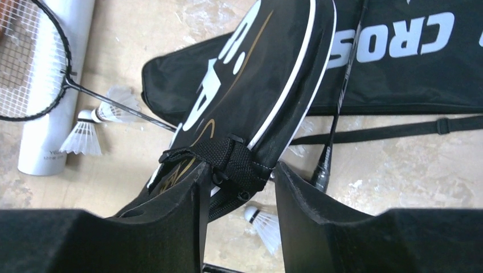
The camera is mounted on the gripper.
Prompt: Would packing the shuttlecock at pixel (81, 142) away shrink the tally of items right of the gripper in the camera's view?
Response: no

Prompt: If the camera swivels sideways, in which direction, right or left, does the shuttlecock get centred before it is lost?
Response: left

